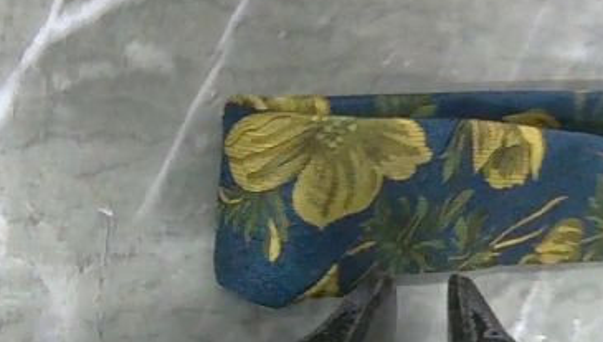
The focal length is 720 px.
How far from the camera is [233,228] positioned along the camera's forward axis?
148mm

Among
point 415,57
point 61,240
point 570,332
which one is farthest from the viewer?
point 570,332

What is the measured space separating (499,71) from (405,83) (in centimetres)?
2.8

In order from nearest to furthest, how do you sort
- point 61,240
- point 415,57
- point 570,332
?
point 61,240
point 415,57
point 570,332

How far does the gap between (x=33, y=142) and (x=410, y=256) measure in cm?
7.7

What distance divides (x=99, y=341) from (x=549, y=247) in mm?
107

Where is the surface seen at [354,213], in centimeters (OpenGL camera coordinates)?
(1.1, -0.9, -14.6)

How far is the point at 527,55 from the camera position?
0.590 feet

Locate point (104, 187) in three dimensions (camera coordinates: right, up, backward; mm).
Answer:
(-36, -3, -146)

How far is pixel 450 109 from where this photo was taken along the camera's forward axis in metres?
0.170

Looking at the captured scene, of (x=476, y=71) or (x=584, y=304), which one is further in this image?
(x=584, y=304)

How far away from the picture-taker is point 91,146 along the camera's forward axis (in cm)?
14.4

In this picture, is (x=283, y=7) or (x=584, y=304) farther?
(x=584, y=304)

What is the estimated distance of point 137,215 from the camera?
0.487 ft

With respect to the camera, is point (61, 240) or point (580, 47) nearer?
point (61, 240)

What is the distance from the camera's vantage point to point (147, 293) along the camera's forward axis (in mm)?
151

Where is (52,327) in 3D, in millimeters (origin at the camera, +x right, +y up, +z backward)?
(-46, -30, -145)

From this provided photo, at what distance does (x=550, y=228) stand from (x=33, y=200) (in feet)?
0.377

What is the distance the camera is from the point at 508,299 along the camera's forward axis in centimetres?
18.5

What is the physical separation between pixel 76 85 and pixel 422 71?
74 millimetres

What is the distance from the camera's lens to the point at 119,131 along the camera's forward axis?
0.479ft

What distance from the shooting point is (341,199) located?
0.144 meters
